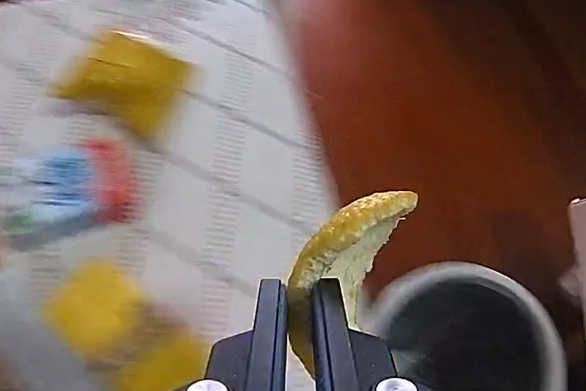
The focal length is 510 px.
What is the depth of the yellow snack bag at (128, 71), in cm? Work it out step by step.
Actual size ≈ 6.2 cm
Edges: (106, 115), (147, 38)
Apparent size = √((147 - 106)² + (115 - 38)²) = 87 px
Depth = focal length × actual size / apparent size = 510 × 6.2 / 87 = 36.3 cm
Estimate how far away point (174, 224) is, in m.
0.328
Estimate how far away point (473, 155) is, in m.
0.950
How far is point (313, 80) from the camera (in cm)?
97.2
